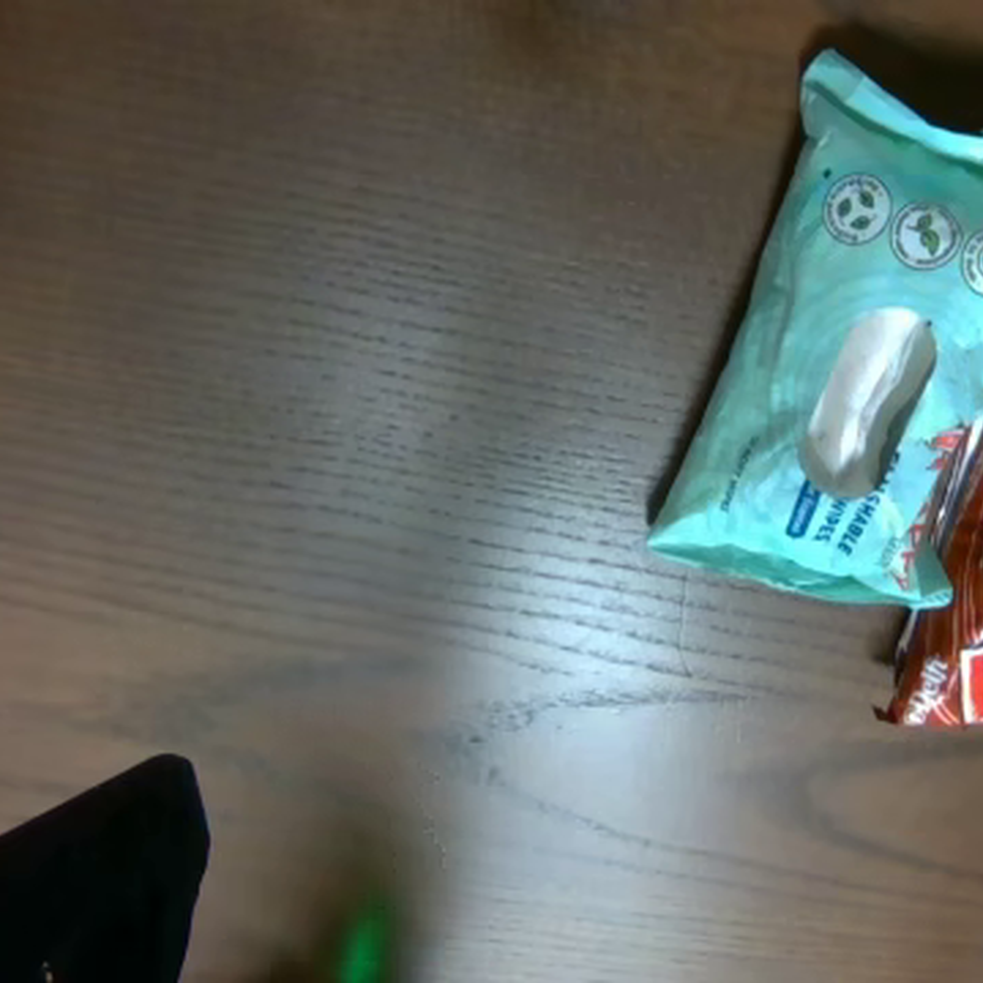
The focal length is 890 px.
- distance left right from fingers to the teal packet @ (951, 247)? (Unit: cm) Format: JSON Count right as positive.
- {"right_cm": 6.6}
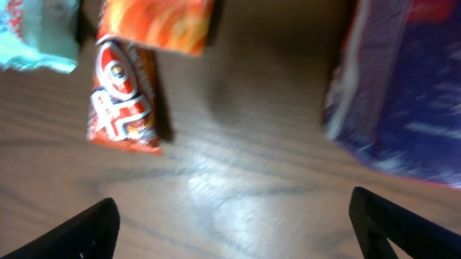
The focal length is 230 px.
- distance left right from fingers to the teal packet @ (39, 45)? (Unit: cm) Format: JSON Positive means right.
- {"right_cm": -10.7}
